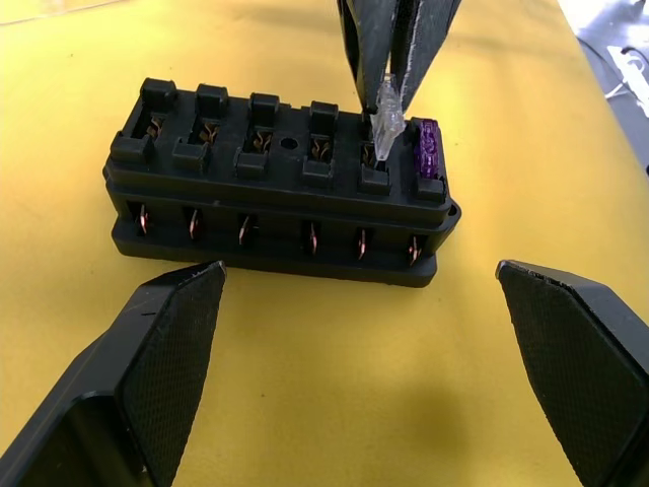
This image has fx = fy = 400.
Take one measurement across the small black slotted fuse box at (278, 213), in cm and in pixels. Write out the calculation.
True span ≈ 5.0 cm
Edge pixels: (272, 271), (291, 107)
Span in the image = √((291 − 272)² + (271 − 107)²) = 165 px
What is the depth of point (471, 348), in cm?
11.2
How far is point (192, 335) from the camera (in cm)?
8.0
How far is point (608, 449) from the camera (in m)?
0.062
